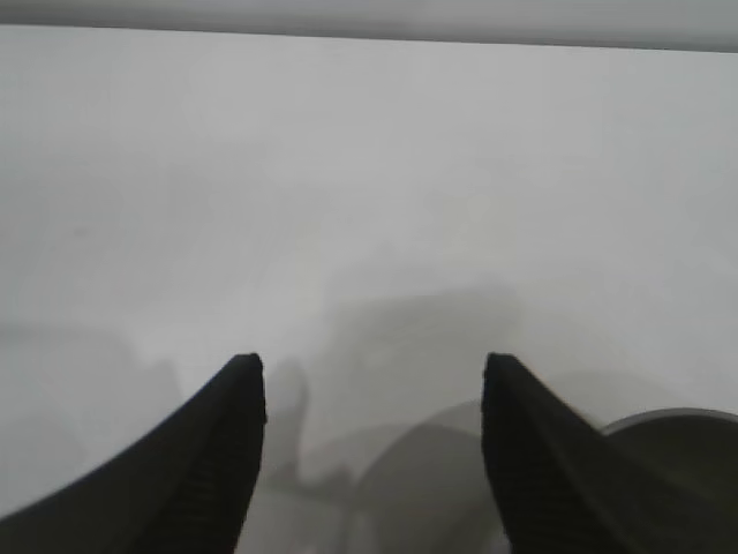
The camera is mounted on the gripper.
Q1. Say how far the point at (142, 457) is from the point at (308, 36).
A: 17.3 cm B: 27.6 cm
A1. B

Q2. Checking: how far is the point at (447, 244) from my camera right now?
A: 30.2 cm B: 61.7 cm
A2. A

Q3. The point at (258, 110) vs the point at (669, 373), which is nearer the lens?
A: the point at (669, 373) B: the point at (258, 110)
A3. B

Q4. The point at (142, 457) closer than the point at (126, 442)?
A: Yes B: No
A4. A

Q5. Not the pixel distance, the real one: how far is the point at (669, 373) from the point at (126, 442)?
A: 3.2 cm B: 13.5 cm C: 6.6 cm D: 27.9 cm
A5. D

Q6. is the point at (221, 317) further away than 60 cm from cam
A: No B: Yes
A6. A

Q7. I need the actual distance from the point at (258, 110) to the point at (221, 317), not the on-screen one.
A: 10.1 cm B: 16.7 cm C: 6.1 cm
A7. A

Q8. Distance of the point at (308, 36) from the lens?
A: 14.6 cm B: 31.5 cm C: 68.0 cm
A8. B

